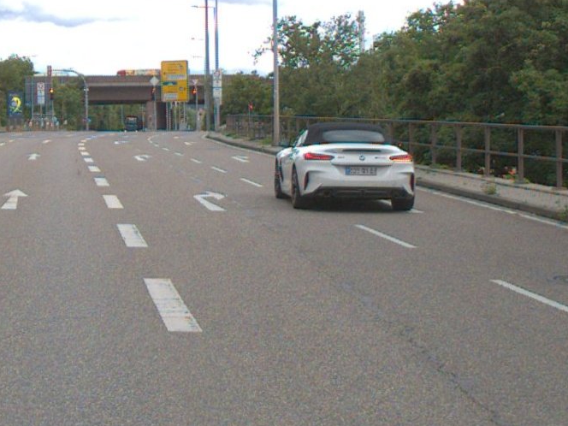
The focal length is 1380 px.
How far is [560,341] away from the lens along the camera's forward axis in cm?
985

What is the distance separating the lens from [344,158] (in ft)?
68.1

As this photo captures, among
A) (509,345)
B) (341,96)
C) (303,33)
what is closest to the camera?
(509,345)

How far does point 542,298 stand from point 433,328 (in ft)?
6.62

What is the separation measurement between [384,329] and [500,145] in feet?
72.3

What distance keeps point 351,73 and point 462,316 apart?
158ft

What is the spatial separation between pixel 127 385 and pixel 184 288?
436 cm

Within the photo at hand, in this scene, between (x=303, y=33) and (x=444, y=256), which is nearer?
(x=444, y=256)

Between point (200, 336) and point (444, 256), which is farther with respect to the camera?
point (444, 256)

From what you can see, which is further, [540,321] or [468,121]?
[468,121]

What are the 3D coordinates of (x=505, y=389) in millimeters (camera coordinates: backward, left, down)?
(-8108, -1234, 940)

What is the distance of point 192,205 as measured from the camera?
2227 cm

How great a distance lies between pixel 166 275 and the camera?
13.0 m

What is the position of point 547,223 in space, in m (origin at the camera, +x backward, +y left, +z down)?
(-19.77, -3.60, 0.12)

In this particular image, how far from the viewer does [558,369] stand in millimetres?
8745

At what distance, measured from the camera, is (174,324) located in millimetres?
10059

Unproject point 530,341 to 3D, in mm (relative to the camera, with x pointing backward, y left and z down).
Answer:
(-9819, -1671, 826)

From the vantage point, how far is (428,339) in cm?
976

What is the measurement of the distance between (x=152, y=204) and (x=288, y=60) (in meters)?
36.3

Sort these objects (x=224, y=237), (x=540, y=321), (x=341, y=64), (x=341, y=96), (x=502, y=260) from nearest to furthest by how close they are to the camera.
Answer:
(x=540, y=321), (x=502, y=260), (x=224, y=237), (x=341, y=96), (x=341, y=64)

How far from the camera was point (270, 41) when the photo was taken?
57134 mm

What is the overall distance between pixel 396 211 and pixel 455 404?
14031mm

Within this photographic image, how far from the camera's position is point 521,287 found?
12599 millimetres
